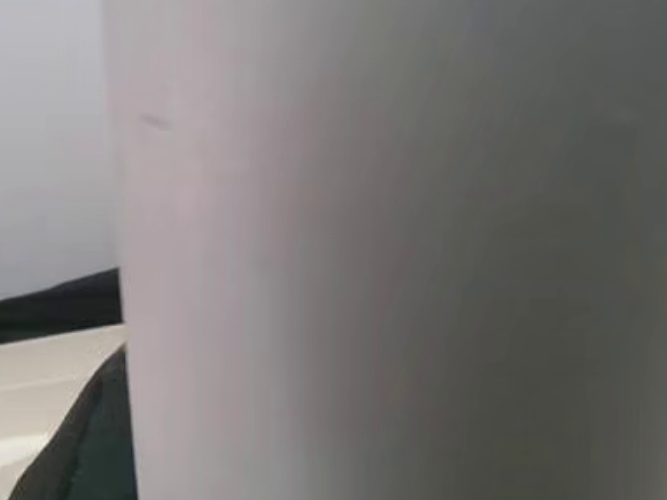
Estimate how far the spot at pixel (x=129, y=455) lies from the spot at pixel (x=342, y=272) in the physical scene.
Around 33 mm
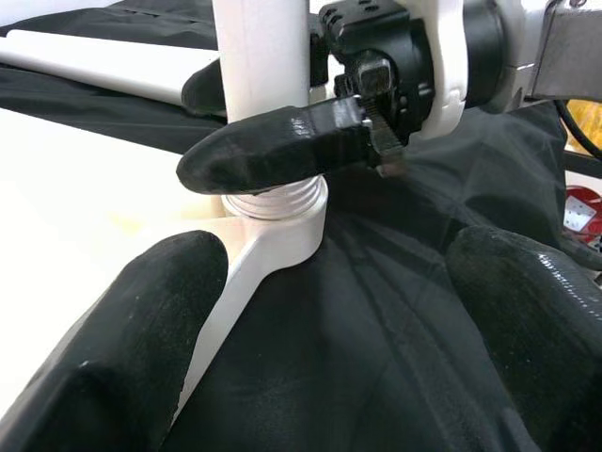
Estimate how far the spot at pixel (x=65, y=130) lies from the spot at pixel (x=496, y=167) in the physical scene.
Around 258 mm
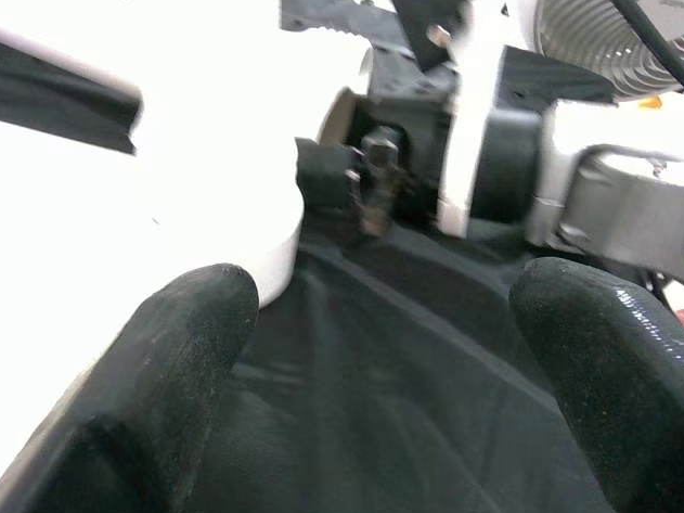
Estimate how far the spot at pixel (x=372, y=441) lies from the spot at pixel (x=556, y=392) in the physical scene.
Around 51 mm
